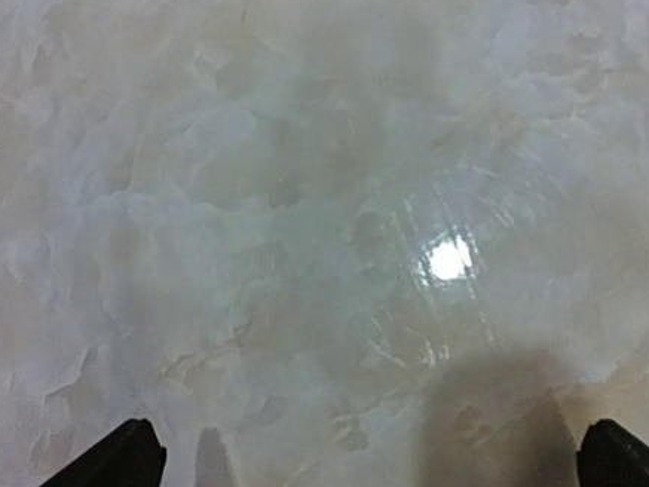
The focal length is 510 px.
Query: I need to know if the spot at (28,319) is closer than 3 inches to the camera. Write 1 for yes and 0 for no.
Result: 0
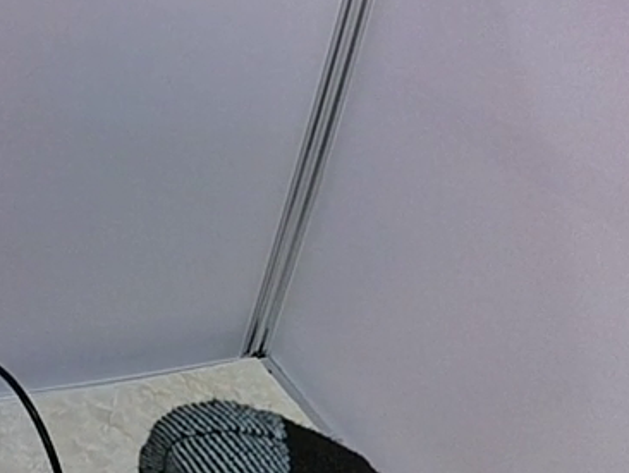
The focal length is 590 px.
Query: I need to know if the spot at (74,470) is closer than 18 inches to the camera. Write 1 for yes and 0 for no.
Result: 0
